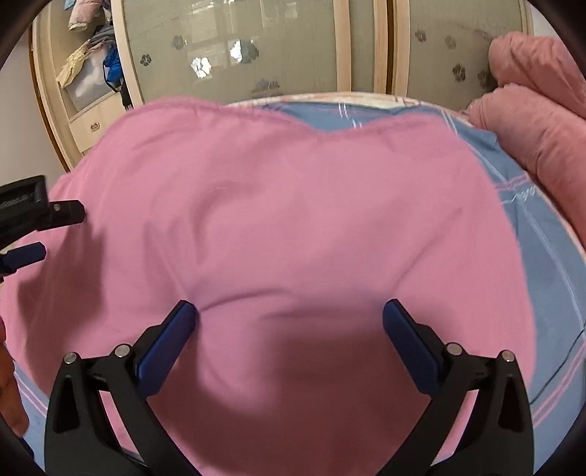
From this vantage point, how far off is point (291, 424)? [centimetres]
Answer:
around 8.3 centimetres
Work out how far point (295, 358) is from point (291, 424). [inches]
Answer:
around 1.5 inches
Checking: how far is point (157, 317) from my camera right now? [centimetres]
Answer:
around 11.3 centimetres
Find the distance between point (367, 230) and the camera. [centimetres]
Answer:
around 13.2 centimetres
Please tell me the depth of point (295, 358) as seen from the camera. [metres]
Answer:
around 0.103 metres
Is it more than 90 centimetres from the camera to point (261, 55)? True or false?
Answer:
false
